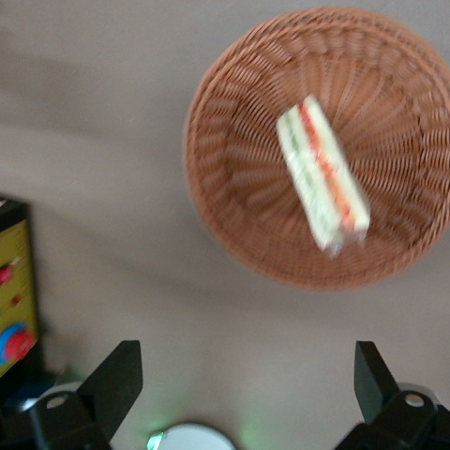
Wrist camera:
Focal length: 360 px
Right now, the basket at (257, 234) is 30 cm from the gripper tips.
